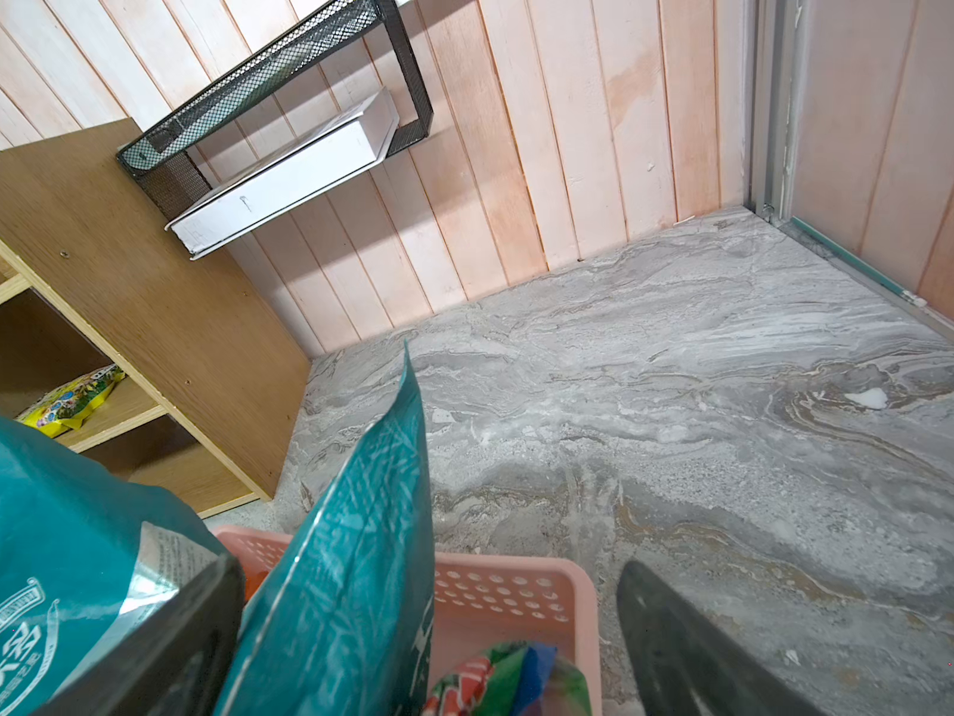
The horizontal offset in the image from the tool tip to the teal fertilizer bag at pixel 59,553 is one hundred eighty-one millimetres left.
To point right at the pink basket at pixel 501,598, I need to shift forty-seven millimetres right and one hundred seventy-one millimetres down.
The along-axis distance from the fingertips to the pink basket works out to one hundred eleven millimetres.
Measured along the approach axis, the fingertips are short of the teal fertilizer bag at pixel 59,553 by seventy millimetres.
